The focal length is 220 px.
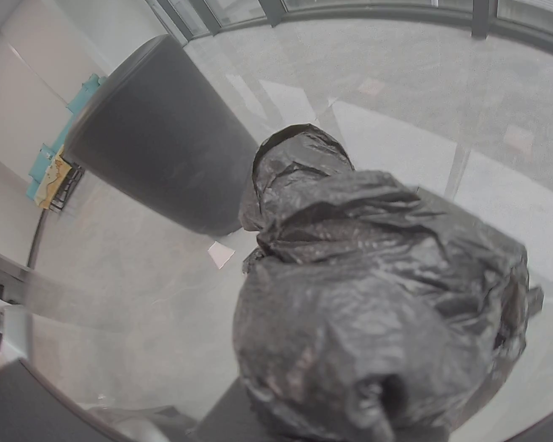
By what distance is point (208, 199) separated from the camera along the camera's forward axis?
48.4 cm

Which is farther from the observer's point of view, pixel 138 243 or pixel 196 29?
pixel 196 29

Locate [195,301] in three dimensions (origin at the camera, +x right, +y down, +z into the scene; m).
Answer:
(-0.232, 0.227, 0.607)

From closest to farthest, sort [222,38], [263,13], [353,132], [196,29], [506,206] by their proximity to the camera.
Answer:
1. [506,206]
2. [353,132]
3. [263,13]
4. [222,38]
5. [196,29]

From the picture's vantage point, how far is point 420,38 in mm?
567

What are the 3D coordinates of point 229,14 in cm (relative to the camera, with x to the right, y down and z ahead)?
(-61.3, -216.3, 173.6)

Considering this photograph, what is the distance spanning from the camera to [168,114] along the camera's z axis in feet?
1.104

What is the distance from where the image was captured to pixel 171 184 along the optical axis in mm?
418

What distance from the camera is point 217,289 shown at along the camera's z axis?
58.2cm

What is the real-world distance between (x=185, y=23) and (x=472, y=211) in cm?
419.8

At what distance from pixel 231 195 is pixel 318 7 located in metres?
1.455

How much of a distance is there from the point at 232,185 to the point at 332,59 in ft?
2.430

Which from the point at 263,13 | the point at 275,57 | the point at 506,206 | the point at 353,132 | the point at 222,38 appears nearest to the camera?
the point at 506,206

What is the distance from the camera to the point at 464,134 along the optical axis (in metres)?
0.386

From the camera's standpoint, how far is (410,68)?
1.777 feet

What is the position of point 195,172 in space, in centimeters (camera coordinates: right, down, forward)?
(-16.4, -9.3, 42.6)

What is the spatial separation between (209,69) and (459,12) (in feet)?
5.534

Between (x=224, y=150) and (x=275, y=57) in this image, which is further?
(x=275, y=57)

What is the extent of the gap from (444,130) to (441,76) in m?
0.247

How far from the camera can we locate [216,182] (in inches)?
18.48

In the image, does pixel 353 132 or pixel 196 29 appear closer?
pixel 353 132

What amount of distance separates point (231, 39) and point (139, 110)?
2078 mm

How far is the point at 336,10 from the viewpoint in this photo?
2.921 feet
